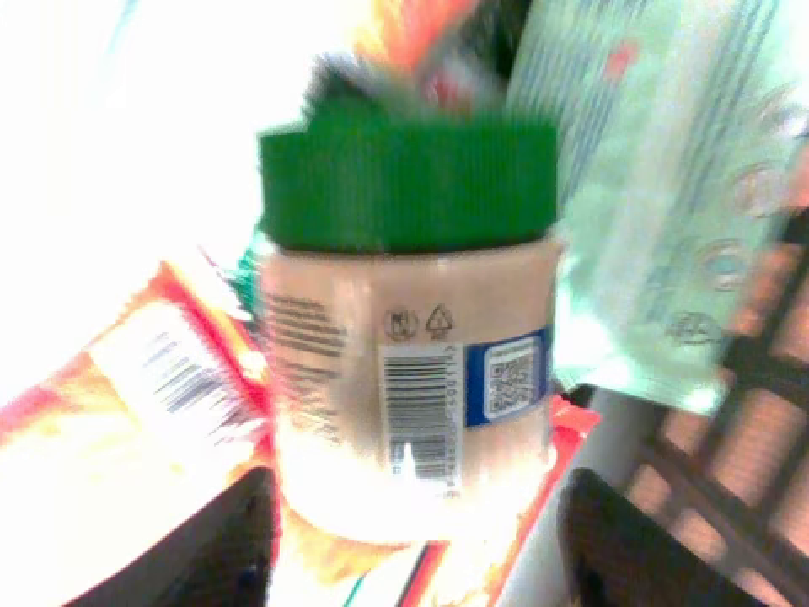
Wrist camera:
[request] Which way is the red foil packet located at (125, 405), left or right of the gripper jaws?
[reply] Left
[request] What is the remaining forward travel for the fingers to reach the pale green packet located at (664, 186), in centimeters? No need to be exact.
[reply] 7 cm
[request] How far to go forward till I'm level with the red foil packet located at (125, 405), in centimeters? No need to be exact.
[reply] 4 cm
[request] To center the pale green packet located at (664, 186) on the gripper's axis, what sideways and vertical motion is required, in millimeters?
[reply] 65 mm right, 38 mm up
